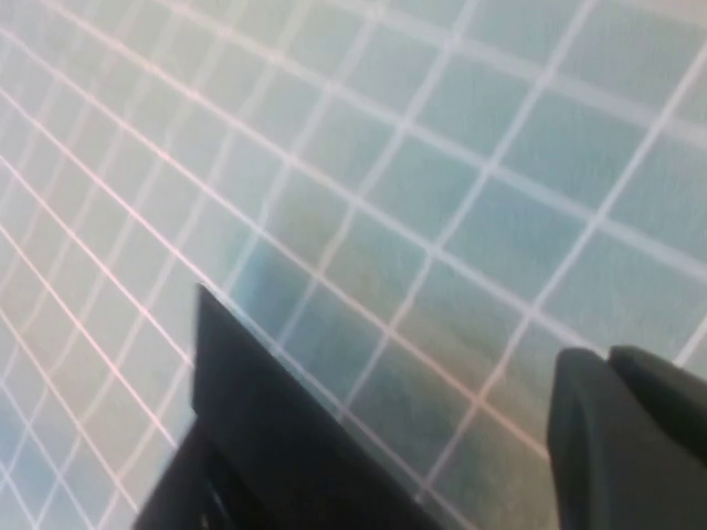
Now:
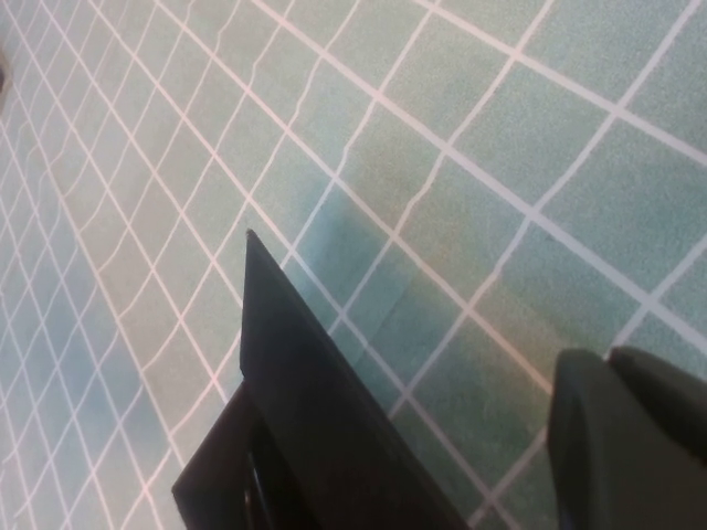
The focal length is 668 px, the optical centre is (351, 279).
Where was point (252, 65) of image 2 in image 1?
[165, 132]
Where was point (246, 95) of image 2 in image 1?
[162, 159]
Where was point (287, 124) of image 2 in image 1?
[207, 184]
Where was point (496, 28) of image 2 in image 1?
[387, 100]
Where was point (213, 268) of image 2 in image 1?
[145, 319]
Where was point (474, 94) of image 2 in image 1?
[375, 154]
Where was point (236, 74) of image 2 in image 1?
[150, 139]
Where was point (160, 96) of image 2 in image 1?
[71, 162]
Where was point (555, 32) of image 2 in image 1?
[434, 104]
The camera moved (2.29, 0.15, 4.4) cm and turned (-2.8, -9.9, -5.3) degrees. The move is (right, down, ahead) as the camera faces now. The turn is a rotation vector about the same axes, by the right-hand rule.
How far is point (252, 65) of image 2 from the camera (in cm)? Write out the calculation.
Same point in image 1: (165, 132)
Lens distortion: small
Without the rotation = (165, 132) rotated by (2.8, 9.9, 5.3) degrees = (299, 91)
Disparity in x = 299 − 252 = 47 px
Pixels from centre = 299 − 351 = -52 px
Depth = (focal length × move right − pixels from centre × move ahead) ÷ disparity = (668 × 2.29 − (-52) × 4.4) ÷ 47 = (1529.72 − (-228.8)) ÷ 47 = 1758.52 ÷ 47 = 37.4 cm
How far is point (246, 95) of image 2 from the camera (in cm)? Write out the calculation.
Same point in image 1: (162, 159)
Lens distortion: small
Without the rotation = (162, 159) rotated by (2.8, 9.9, 5.3) degrees = (294, 118)
Disparity in x = 294 − 246 = 48 px
Pixels from centre = 294 − 351 = -57 px
Depth = (focal length × move right − pixels from centre × move ahead) ÷ disparity = (668 × 2.29 − (-57) × 4.4) ÷ 48 = (1529.72 − (-250.8)) ÷ 48 = 1780.52 ÷ 48 = 37.1 cm
